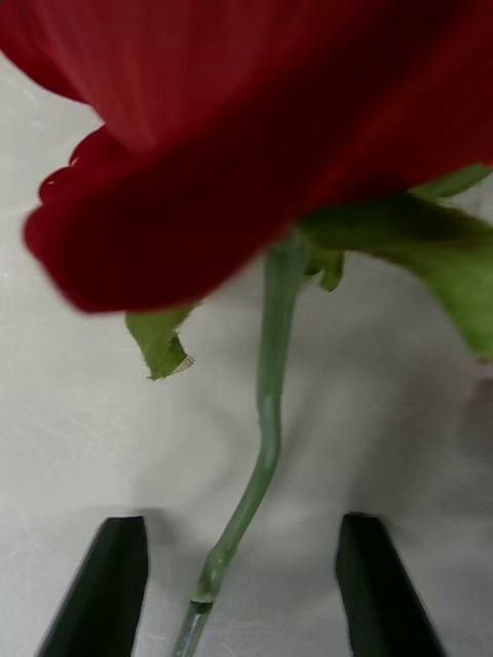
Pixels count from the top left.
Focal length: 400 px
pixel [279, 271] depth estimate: 8 centimeters
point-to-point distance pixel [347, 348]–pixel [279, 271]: 2 centimeters
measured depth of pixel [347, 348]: 9 centimeters
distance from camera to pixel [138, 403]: 10 centimeters
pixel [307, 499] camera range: 10 centimeters
